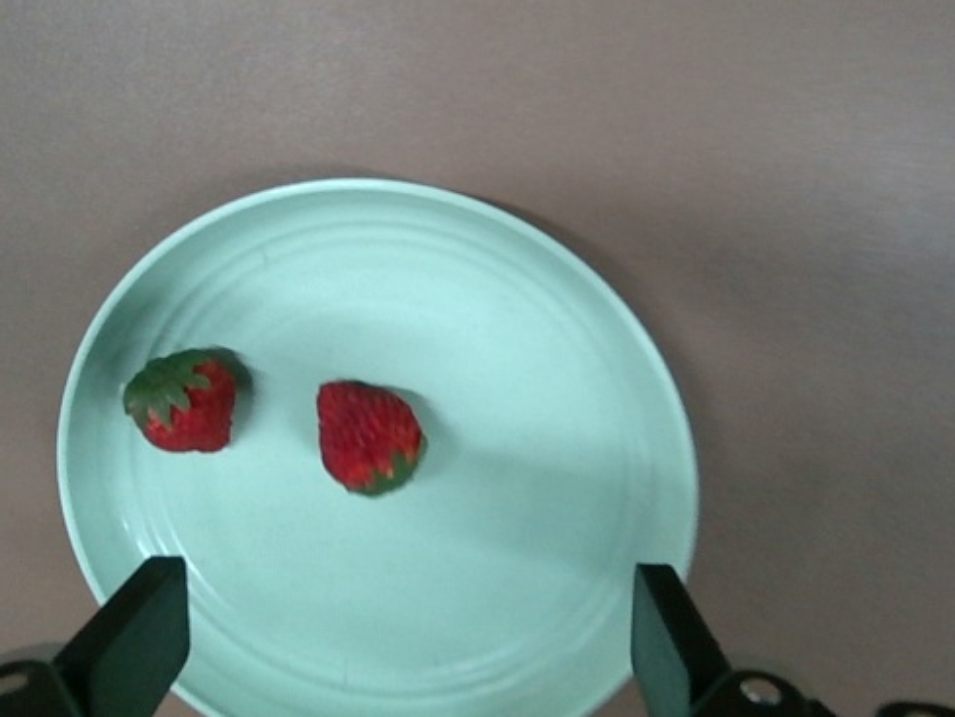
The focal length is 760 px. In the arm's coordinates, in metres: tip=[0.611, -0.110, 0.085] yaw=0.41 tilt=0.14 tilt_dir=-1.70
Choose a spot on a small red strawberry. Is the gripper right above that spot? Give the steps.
Small red strawberry: at (372, 442)
Where the gripper would land: (446, 452)
Offset right in the image ≈ -0.019 m
Offset up in the image ≈ 0.013 m
Image right, in the arm's axes = (cos(yaw), sin(yaw)) = (cos(0.41), sin(0.41)) = (0.917, 0.399)
Image up, in the arm's axes = (-sin(yaw), cos(yaw)) = (-0.399, 0.917)
Move = offset right * image right + offset up * image up = -0.019 * (0.917, 0.399) + 0.013 * (-0.399, 0.917) = (-0.023, 0.004) m
Goal = tip + move = (0.611, -0.110) + (-0.023, 0.004) = (0.588, -0.106) m
Length of the move = sqrt((-0.023)^2 + 0.004^2) = 0.023 m
Lined up (within 0.02 m)? 0.023 >= 0.02, so no
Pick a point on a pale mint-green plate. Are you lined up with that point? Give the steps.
Pale mint-green plate: at (428, 628)
Where the gripper would land: (446, 452)
Offset right in the image ≈ -0.008 m
Offset up in the image ≈ -0.065 m
Image right, in the arm's axes = (cos(yaw), sin(yaw)) = (cos(0.41), sin(0.41)) = (0.917, 0.399)
Image up, in the arm's axes = (-sin(yaw), cos(yaw)) = (-0.399, 0.917)
Move = offset right * image right + offset up * image up = -0.008 * (0.917, 0.399) + (-0.065) * (-0.399, 0.917) = (0.019, -0.063) m
Goal = tip + move = (0.611, -0.110) + (0.019, -0.063) = (0.630, -0.173) m
Length of the move = sqrt(0.019^2 + (-0.063)^2) = 0.066 m
Lined up (within 0.02 m)? 0.066 >= 0.02, so no
